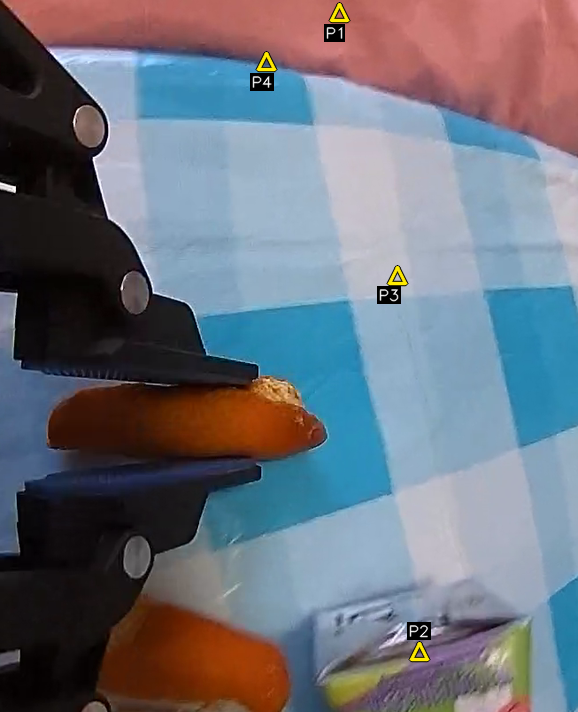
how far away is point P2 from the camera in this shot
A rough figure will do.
about 9 cm

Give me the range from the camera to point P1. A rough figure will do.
about 17 cm

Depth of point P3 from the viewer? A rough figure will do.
about 16 cm

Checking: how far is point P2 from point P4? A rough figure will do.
about 17 cm

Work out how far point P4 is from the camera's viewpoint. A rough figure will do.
about 16 cm

